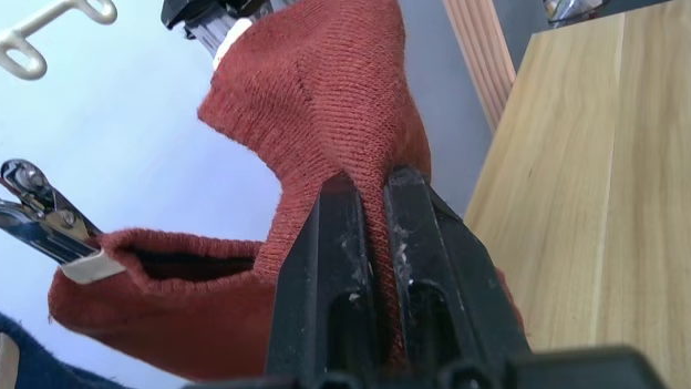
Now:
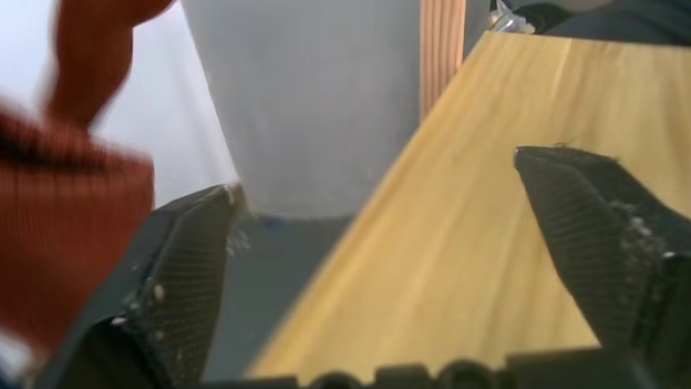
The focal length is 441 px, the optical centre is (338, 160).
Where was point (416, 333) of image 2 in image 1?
hidden
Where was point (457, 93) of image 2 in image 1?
[518, 106]
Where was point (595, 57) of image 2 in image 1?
[655, 24]
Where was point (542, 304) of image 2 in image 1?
[651, 302]
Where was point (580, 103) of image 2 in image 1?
[649, 78]
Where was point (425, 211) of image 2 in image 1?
[511, 233]
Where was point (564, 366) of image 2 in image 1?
on the gripper
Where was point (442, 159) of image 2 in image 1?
[517, 177]
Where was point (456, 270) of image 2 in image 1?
[554, 286]
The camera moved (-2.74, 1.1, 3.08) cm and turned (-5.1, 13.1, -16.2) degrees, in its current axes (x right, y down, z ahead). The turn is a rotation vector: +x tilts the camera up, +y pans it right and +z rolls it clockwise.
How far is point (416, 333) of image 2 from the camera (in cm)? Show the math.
In image 1: hidden, so can't triangulate
Estimated depth ≈ 24.4 cm
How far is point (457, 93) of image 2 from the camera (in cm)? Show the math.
In image 1: (518, 106)
Lens distortion: small
Corrected for the turn = (518, 106) rotated by (5.1, -13.1, 16.2) degrees = (424, 107)
Shift in x = 424 - 457 = -33 px
Pixels from centre = 424 - 338 = 86 px
Depth = (focal length · move right - pixels from centre · move ahead) / shift = (441 · (-2.74) - 86 · 3.08) / (-33) = (-1208.34 - 264.88) / (-33) = -1473.22 / (-33) = 44.6 cm
